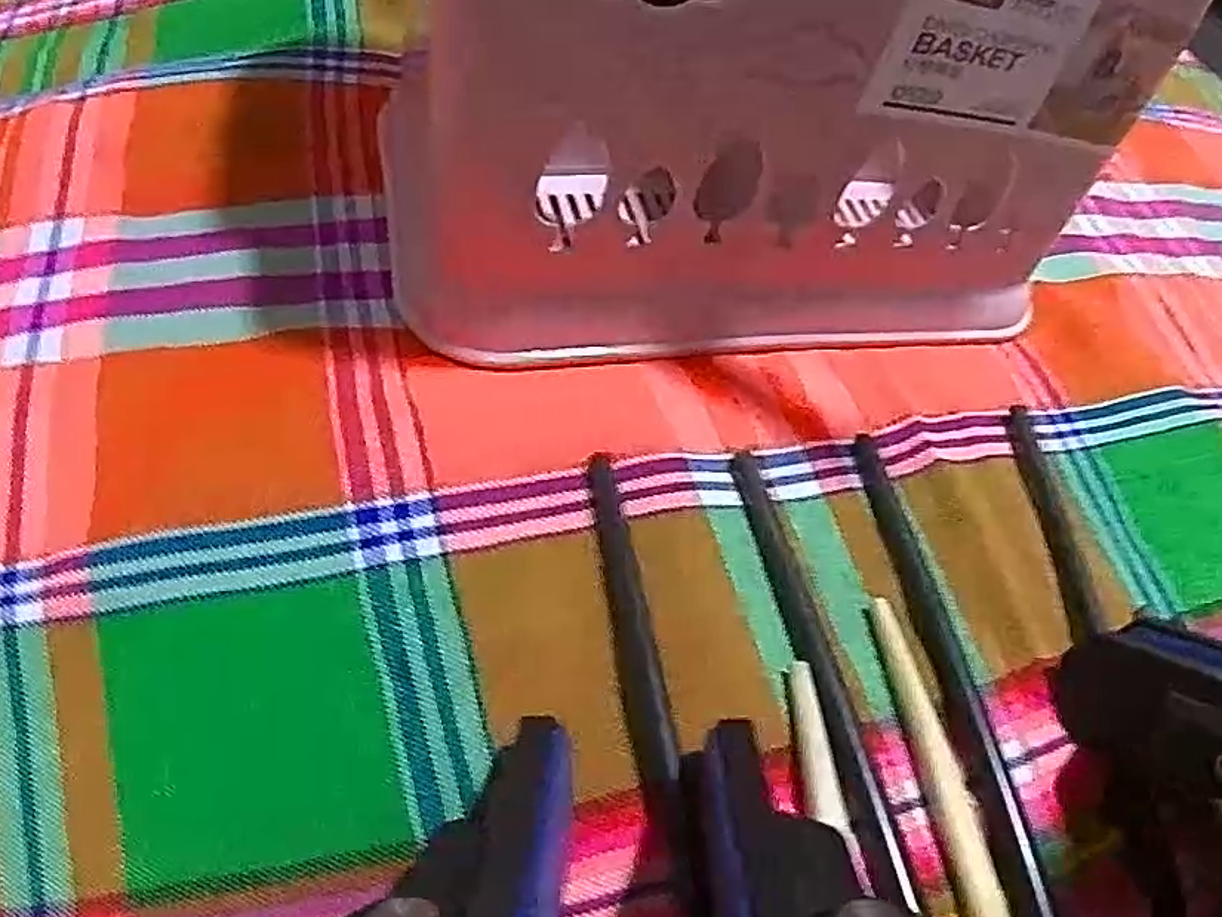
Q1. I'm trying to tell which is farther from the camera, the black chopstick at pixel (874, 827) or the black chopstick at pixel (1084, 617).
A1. the black chopstick at pixel (1084, 617)

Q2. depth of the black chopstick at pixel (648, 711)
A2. approx. 5.2 in

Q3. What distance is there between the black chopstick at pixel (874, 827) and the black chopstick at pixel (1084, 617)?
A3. approx. 2.5 in

